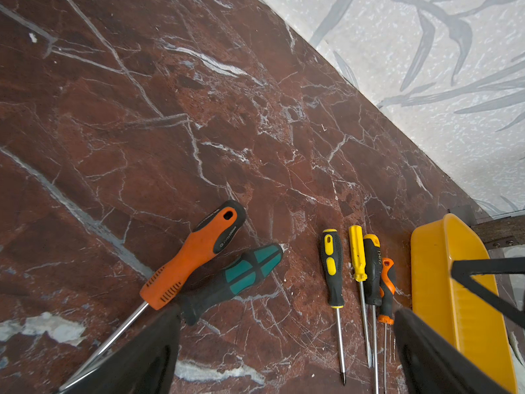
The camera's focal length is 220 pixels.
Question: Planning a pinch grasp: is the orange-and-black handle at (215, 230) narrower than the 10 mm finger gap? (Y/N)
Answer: N.

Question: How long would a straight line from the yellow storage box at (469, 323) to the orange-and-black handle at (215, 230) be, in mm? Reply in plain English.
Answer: 468 mm

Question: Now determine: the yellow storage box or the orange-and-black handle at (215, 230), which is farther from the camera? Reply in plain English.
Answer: That would be the yellow storage box.

